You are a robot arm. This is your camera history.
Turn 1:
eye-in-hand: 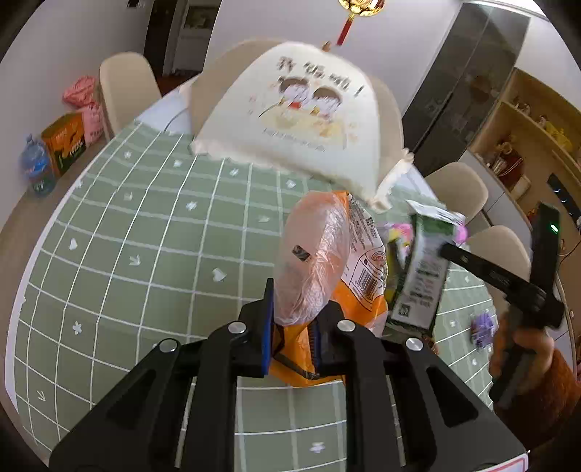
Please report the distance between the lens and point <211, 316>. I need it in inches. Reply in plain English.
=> It's about 7.9 inches away.
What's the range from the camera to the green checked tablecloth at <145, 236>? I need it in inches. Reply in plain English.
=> Somewhere near 8.9 inches.
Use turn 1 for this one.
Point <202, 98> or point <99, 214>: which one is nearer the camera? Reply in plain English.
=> It looks like point <99, 214> is nearer.
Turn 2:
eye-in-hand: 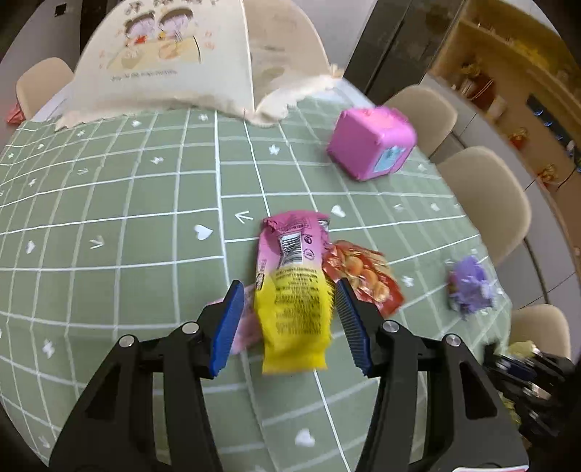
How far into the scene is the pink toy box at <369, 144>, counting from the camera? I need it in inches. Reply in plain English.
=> Around 8.7 inches.
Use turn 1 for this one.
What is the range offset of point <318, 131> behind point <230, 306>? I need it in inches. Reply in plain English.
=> Estimated 6.4 inches.
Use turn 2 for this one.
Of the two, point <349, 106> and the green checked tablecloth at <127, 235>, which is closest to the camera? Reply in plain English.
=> The nearer one is the green checked tablecloth at <127, 235>.
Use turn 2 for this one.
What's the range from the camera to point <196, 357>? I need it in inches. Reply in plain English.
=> 2.5 inches.
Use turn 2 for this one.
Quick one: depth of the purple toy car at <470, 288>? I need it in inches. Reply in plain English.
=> Roughly 7.1 inches from the viewpoint.
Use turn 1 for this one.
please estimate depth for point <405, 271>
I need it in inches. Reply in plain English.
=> Roughly 9.3 inches from the viewpoint.
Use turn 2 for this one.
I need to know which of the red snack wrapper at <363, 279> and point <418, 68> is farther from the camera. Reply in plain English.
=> I think point <418, 68>.
